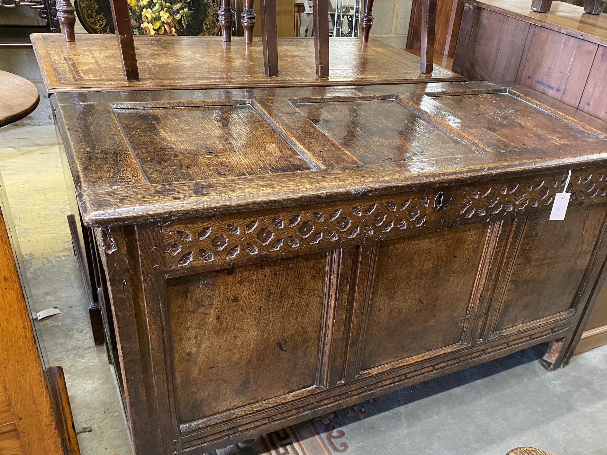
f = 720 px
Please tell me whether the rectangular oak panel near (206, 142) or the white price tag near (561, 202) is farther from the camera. the white price tag
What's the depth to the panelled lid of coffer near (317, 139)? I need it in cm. 149.9 centimeters
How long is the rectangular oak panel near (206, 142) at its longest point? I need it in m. 0.363 meters
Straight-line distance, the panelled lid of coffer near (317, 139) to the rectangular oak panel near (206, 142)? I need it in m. 0.226 meters
